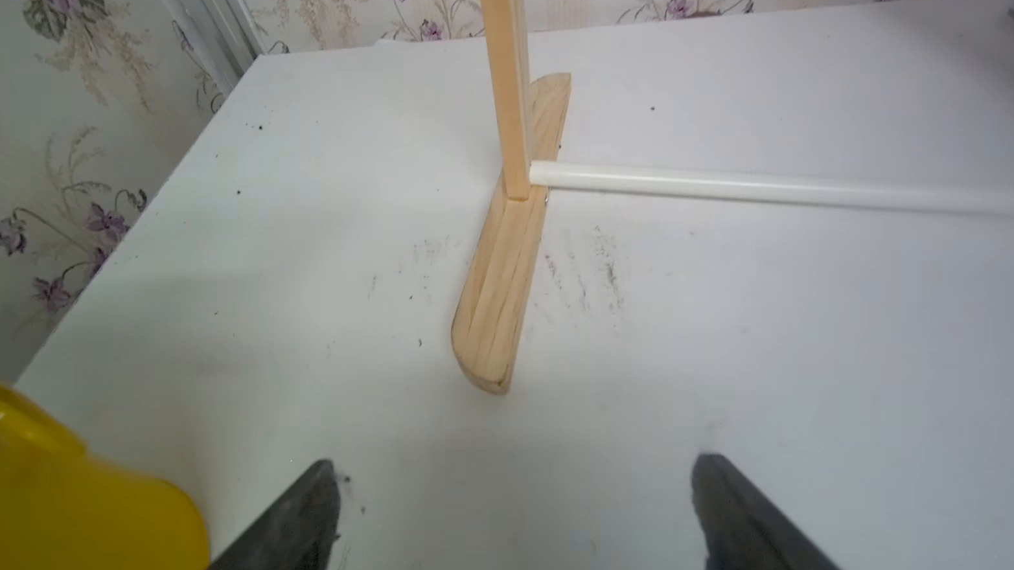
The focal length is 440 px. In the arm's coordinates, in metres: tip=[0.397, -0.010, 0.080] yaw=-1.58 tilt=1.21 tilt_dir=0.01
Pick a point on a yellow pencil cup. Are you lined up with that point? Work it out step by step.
Yellow pencil cup: at (7, 486)
Going straight down, the gripper lands at: (536, 544)
Gap right in the picture ≈ -0.126 m
Gap up in the picture ≈ 0.002 m
Picture right, in the arm's axes = (cos(yaw), sin(yaw)) = (cos(-1.58), sin(-1.58)) = (-0.009, -1.000)
Picture up, in the arm's axes = (-sin(yaw), cos(yaw)) = (1.000, -0.009)
Move = gap right · picture right + gap up · picture up = -0.126 · (-0.009, -1.000) + 0.002 · (1.000, -0.009) = (0.003, 0.126) m
Goal = tip + move = (0.397, -0.010) + (0.003, 0.126) = (0.400, 0.116) m
Length of the move = √(0.003² + 0.126²) = 0.126 m
Lined up (within 0.02 m)? 0.126 ≥ 0.02, so no
